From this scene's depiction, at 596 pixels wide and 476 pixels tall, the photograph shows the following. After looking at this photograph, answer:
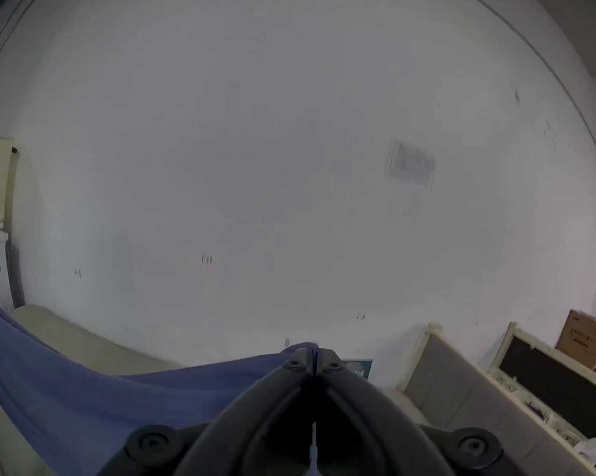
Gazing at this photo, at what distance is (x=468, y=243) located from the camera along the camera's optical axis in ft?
2.802

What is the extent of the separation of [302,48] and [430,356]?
4.313ft

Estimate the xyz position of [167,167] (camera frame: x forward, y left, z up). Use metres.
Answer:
(0.701, 0.453, 0.245)

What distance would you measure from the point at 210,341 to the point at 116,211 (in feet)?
2.006

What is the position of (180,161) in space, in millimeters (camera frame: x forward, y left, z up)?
(704, 405, 261)

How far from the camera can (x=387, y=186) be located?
783 millimetres

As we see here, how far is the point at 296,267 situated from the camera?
79.0 centimetres

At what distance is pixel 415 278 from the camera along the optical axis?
84.5cm

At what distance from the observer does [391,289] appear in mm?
840

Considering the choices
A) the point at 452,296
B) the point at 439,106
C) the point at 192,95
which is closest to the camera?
the point at 192,95

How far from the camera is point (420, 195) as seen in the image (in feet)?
2.624

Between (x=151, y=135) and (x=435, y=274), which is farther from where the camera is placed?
(x=435, y=274)

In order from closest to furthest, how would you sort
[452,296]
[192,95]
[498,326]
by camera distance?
[192,95] → [452,296] → [498,326]

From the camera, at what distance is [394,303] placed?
2.793 ft

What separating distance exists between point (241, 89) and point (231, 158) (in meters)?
0.256

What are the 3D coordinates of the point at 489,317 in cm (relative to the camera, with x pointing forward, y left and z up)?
(95.2, -108.2, -44.6)

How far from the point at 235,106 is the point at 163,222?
46.6 cm

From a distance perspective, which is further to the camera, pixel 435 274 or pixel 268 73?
pixel 435 274

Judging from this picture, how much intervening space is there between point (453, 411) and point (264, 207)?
0.977 m

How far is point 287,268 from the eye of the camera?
2.582ft

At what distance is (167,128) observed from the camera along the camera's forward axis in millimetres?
681

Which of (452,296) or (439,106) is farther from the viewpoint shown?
(452,296)

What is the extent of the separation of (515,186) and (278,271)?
1297 millimetres
